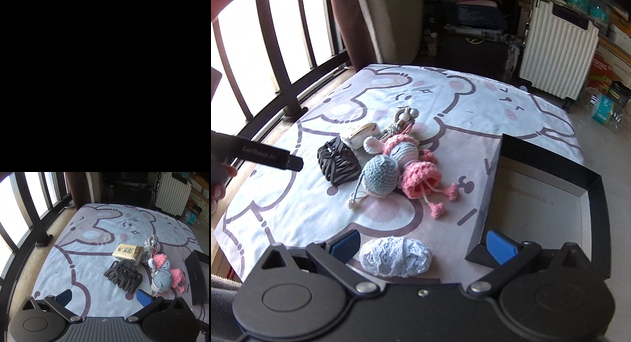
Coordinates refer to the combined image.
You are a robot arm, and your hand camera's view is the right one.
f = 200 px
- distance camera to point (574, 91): 691 millimetres.
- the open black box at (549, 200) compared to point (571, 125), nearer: The open black box at (549, 200).
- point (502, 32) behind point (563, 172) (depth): 431 millimetres.
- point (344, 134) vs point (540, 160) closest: Point (540, 160).
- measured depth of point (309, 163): 326 millimetres.
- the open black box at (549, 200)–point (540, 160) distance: 70 millimetres.
